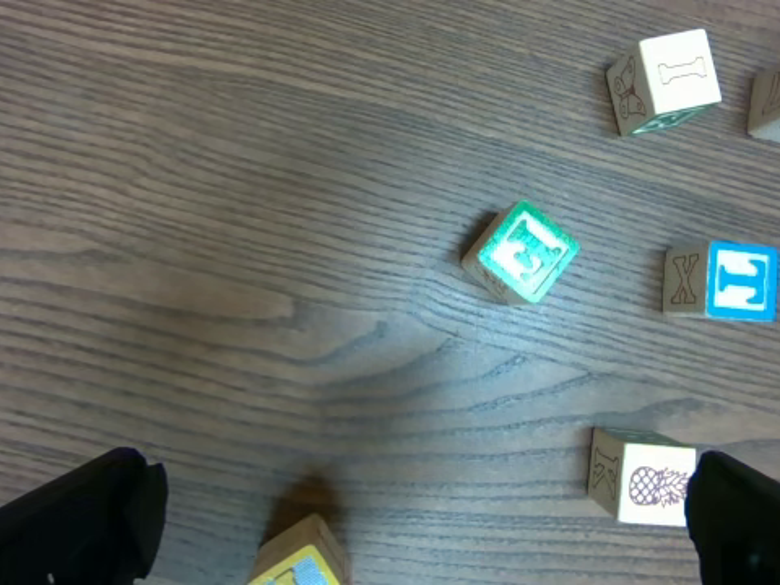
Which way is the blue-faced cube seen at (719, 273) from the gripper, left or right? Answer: Pretty sure it's right.
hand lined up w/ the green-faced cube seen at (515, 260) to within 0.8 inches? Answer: no
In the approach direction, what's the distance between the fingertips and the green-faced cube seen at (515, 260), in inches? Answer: 4.6 inches ahead.
